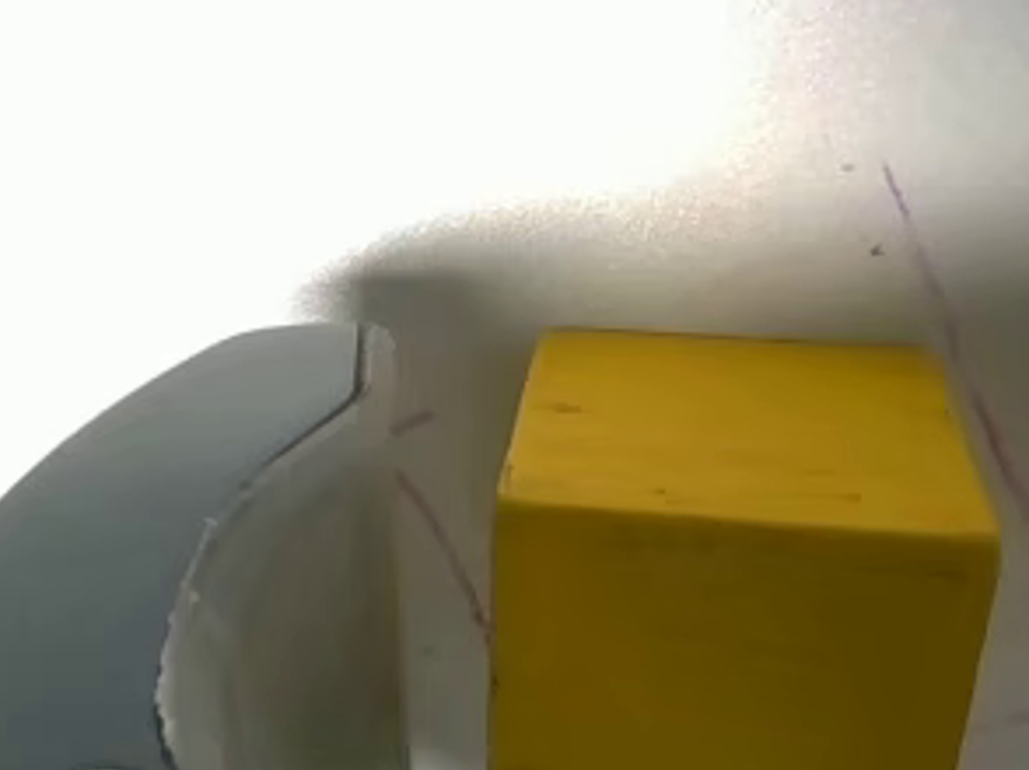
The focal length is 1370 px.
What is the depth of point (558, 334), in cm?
14.5
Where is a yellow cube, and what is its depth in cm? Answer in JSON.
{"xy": [747, 533], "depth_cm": 11.0}
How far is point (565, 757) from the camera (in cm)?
12.2
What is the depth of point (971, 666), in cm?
11.0
